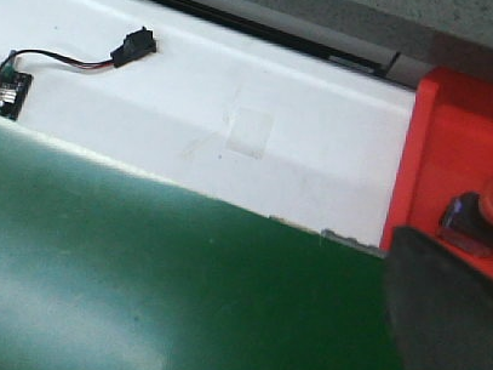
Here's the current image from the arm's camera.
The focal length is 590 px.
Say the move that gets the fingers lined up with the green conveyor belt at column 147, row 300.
left 0.9 inches, then down 6.1 inches
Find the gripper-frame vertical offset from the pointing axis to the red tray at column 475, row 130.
down 4.3 inches
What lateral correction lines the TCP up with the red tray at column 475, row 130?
right 9.2 inches
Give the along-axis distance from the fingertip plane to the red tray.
13.9 inches
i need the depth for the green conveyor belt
14.0 inches
